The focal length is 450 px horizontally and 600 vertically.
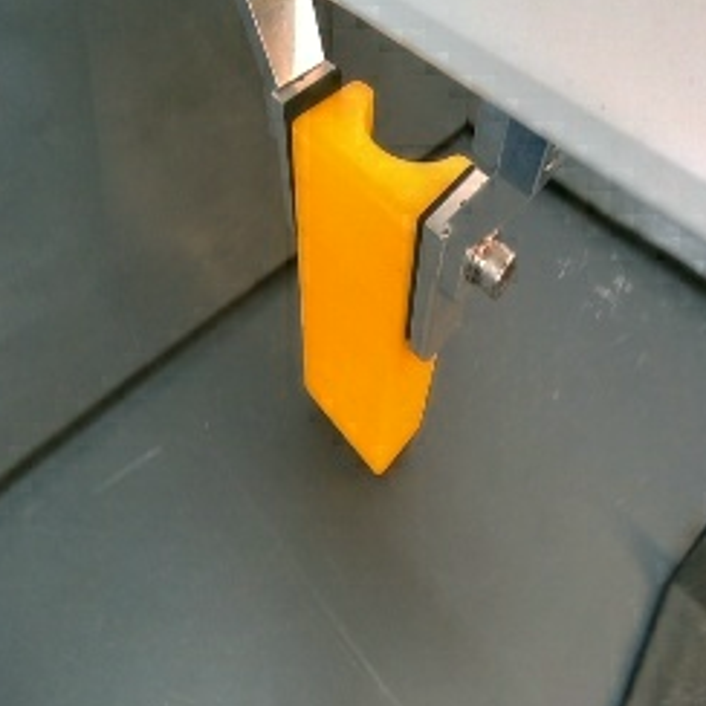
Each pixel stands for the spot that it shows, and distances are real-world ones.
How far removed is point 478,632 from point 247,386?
128mm

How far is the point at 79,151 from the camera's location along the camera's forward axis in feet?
0.629

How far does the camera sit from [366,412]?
16.8 centimetres

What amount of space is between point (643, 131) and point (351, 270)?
8.5 centimetres

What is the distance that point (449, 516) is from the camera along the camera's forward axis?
7.55 inches

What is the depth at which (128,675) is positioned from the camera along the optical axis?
0.155 meters

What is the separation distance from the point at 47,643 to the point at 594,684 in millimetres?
198

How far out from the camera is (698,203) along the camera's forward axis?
0.061 m

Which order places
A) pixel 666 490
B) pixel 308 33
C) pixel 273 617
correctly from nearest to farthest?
pixel 308 33, pixel 273 617, pixel 666 490

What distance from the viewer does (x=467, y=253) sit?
111mm

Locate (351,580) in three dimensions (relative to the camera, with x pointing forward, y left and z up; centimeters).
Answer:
(17.7, 0.1, -6.7)

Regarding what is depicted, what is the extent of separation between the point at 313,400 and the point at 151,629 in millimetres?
96

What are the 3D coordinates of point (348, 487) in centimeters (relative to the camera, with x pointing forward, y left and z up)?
(19.5, 0.2, -4.4)

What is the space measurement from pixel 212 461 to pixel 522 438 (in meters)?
0.142

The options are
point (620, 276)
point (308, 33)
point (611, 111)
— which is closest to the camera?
point (611, 111)

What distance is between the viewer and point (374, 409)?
163 millimetres

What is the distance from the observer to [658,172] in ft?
0.204

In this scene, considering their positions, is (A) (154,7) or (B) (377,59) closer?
(A) (154,7)

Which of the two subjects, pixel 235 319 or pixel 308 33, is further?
pixel 235 319

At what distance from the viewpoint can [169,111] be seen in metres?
0.212

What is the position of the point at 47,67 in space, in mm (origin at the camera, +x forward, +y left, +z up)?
(185, 127, 89)

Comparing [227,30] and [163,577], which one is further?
[227,30]

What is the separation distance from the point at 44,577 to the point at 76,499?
2.4 cm
